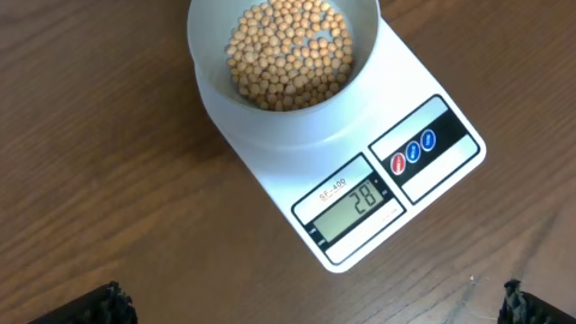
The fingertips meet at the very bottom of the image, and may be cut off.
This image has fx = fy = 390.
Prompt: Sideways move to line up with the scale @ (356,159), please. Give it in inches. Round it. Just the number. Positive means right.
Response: +1

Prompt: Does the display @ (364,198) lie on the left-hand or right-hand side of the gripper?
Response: right

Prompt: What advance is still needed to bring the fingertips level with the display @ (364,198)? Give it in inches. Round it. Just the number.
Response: 7

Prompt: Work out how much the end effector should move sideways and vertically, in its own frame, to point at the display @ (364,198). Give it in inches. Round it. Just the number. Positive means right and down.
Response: (+1, +3)

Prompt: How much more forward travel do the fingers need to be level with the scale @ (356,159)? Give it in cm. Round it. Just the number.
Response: 19

